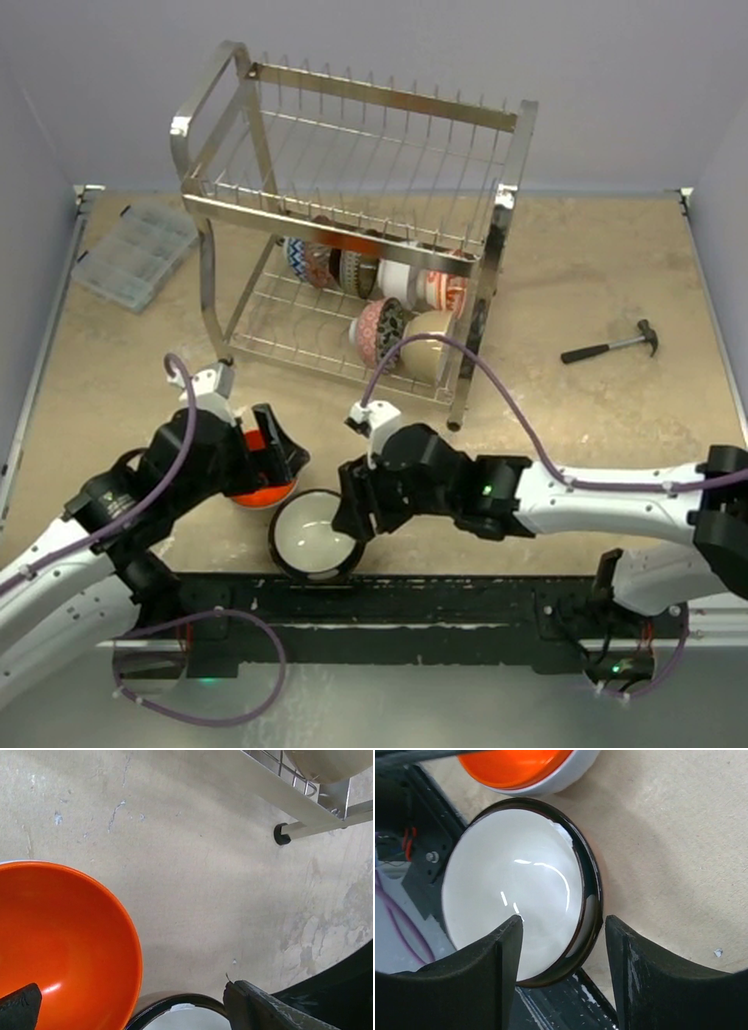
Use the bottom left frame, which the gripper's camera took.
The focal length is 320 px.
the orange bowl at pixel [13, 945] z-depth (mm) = 182
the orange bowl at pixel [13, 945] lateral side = left
